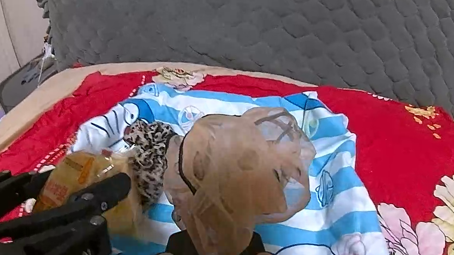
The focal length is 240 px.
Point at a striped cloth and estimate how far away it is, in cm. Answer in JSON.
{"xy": [337, 231], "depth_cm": 18.0}
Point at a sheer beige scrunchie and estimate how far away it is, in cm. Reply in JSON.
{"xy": [238, 171], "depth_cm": 8.6}
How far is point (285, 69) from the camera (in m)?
0.471
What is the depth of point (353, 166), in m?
0.204
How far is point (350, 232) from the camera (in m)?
0.163
